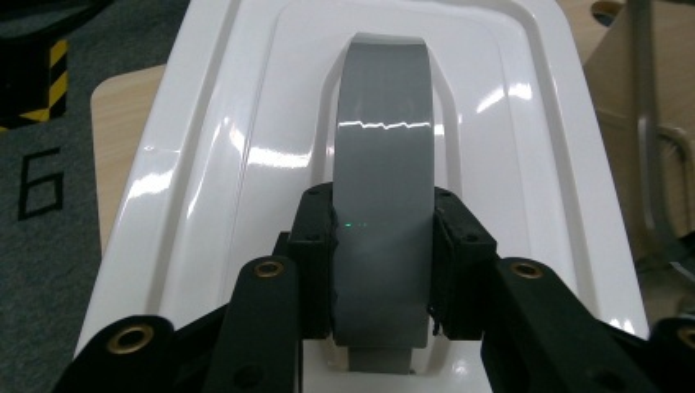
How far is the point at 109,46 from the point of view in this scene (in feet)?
3.978

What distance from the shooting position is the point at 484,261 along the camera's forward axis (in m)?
0.071

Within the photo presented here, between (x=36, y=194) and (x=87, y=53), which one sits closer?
(x=36, y=194)

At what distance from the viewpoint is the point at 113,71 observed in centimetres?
116.6

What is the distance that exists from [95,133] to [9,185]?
3.220 ft

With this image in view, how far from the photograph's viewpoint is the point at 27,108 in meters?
1.095

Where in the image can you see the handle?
(386, 164)

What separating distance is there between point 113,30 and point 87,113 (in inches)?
14.36

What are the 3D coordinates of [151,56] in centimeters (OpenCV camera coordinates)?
(-66.3, -47.5, 119.5)

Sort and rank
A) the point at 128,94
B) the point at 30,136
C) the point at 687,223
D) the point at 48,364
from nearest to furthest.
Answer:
the point at 687,223, the point at 128,94, the point at 48,364, the point at 30,136

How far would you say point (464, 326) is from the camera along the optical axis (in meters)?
0.075

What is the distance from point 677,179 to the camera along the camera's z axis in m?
0.305

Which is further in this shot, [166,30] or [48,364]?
[166,30]

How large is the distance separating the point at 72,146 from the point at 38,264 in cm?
35.4

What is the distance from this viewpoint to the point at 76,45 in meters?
1.214

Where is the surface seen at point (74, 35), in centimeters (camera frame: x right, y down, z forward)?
(-95.4, -56.6, 123.4)

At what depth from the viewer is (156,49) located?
1.207 metres

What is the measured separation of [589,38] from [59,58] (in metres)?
1.499
